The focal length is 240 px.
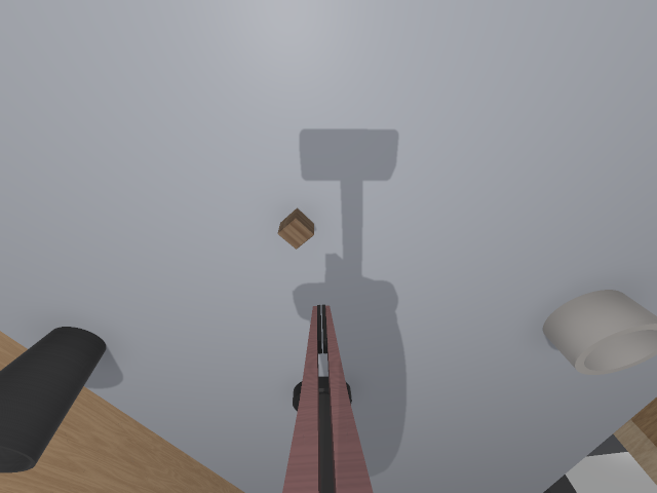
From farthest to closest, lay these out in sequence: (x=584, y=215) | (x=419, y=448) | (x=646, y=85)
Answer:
(x=419, y=448) > (x=584, y=215) > (x=646, y=85)

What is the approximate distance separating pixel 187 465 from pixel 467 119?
100.2cm

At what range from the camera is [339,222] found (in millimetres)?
218

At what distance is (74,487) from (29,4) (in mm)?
694

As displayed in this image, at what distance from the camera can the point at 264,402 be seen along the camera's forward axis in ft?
1.296

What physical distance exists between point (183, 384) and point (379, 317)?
0.301 metres

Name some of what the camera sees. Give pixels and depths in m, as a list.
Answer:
- cube [296,228]: 0.195 m
- cup [42,392]: 0.226 m

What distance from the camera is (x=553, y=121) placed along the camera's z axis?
0.588 ft

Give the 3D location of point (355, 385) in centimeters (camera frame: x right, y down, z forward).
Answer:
(4.2, 21.5, 37.9)

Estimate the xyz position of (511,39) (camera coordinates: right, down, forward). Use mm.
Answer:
(113, -128, 152)

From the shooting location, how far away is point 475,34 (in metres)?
0.149

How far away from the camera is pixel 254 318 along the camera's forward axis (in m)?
0.283

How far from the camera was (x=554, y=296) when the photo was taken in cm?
28.5

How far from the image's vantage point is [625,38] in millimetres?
154

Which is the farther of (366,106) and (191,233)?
(191,233)

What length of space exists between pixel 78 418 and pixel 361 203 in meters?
0.659

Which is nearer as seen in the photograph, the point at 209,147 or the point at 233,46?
the point at 233,46

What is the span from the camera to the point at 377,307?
0.282 m
